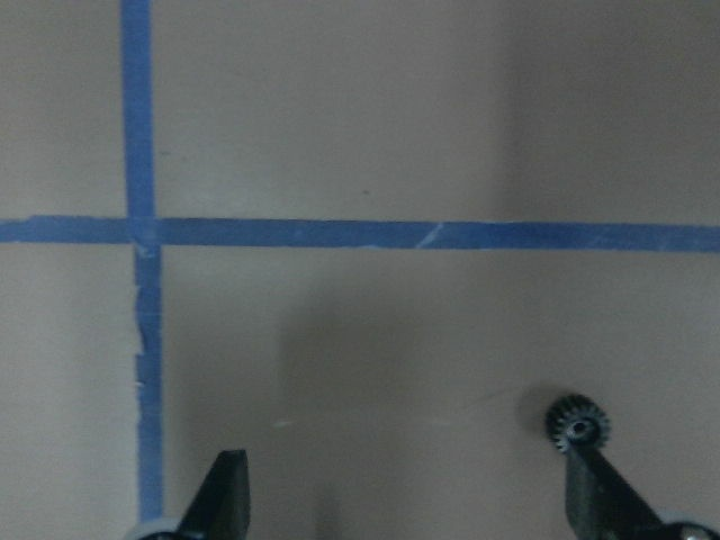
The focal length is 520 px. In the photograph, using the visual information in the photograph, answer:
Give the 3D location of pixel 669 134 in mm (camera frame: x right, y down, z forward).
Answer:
(105, -47, 179)

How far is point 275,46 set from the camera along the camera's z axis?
6.73 inches

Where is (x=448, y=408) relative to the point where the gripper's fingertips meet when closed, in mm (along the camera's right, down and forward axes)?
(19, -7, 32)

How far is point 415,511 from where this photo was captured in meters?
0.198

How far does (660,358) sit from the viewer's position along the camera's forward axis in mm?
191

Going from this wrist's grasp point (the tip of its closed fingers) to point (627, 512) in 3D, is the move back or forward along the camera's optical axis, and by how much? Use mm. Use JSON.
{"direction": "back", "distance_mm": 50}

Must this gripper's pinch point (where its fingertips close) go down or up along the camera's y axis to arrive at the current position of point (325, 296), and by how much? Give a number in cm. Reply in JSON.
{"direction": "up", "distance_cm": 4.9}

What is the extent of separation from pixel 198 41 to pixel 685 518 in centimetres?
24.9

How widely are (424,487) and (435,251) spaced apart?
90mm

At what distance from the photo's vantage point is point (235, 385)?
18.9 centimetres

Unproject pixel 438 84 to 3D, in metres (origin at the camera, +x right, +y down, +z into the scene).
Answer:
(0.025, -0.062, 0.174)

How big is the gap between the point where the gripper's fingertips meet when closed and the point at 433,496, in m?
0.048

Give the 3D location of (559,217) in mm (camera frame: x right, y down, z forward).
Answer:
(69, -19, 182)

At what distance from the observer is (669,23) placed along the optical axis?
0.173m

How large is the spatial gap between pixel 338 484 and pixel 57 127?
0.159 m

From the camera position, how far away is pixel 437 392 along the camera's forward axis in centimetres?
19.1

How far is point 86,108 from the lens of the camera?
173 millimetres

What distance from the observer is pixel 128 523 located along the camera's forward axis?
0.196m

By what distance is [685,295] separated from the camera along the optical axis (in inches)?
7.38

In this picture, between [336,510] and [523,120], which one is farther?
[336,510]

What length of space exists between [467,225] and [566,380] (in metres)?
0.069

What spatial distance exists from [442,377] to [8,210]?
0.161 m

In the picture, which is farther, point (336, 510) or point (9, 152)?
point (336, 510)
